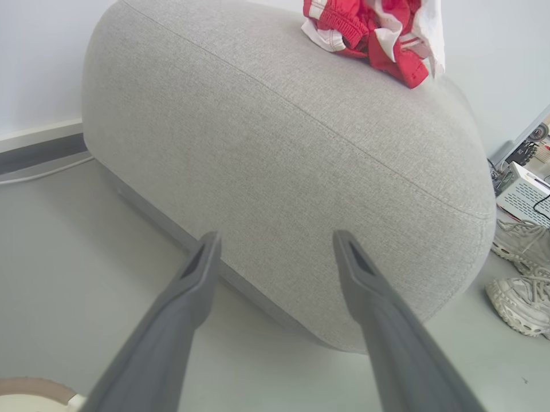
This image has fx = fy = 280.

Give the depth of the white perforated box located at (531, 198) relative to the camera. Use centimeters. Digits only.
108.0

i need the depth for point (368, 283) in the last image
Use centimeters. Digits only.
8.2

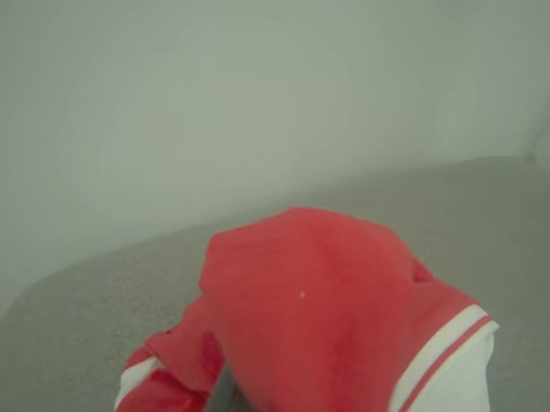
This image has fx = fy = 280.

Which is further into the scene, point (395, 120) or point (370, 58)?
point (395, 120)

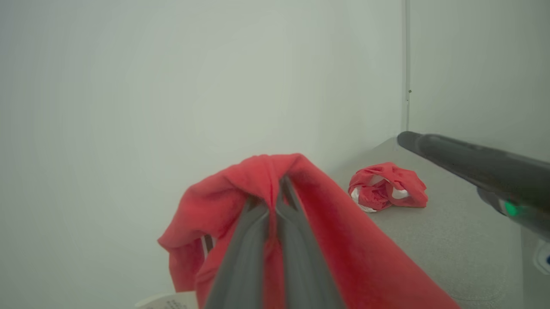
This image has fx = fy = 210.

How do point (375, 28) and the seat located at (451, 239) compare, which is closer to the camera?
seat located at (451, 239)

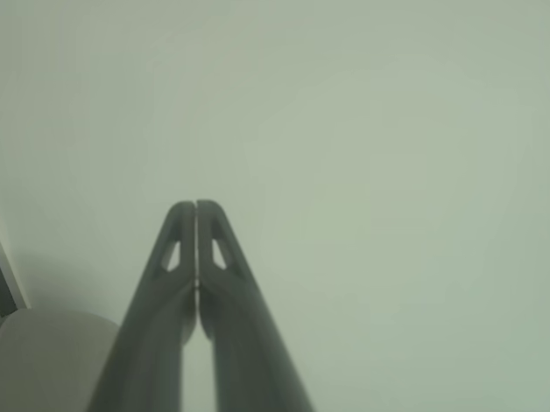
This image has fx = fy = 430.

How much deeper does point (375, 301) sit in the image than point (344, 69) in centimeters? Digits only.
27.1

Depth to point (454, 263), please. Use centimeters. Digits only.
86.6

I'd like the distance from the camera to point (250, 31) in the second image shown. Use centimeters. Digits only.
35.8

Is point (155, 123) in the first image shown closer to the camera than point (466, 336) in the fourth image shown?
Yes

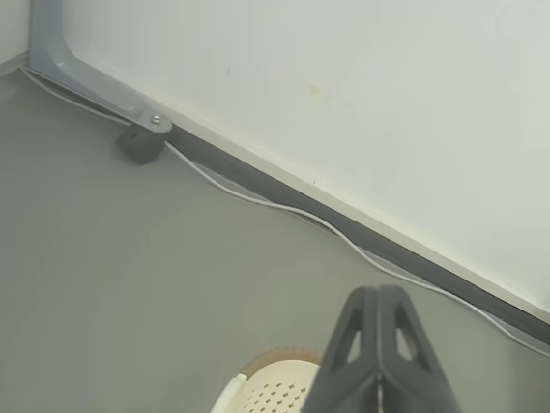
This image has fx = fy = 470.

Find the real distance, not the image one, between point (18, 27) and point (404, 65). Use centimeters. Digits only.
52.3

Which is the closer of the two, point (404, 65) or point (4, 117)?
point (404, 65)

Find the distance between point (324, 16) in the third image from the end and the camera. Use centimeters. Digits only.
84.1

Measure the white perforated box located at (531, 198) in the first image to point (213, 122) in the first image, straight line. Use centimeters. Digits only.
135.9

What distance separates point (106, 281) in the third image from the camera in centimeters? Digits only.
48.8

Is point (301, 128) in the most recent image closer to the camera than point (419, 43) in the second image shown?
No

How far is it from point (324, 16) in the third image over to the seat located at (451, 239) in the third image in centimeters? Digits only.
88.5

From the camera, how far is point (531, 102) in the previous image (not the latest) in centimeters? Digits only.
69.5

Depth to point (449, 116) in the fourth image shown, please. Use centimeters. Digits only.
69.9

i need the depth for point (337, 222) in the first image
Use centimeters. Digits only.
27.5

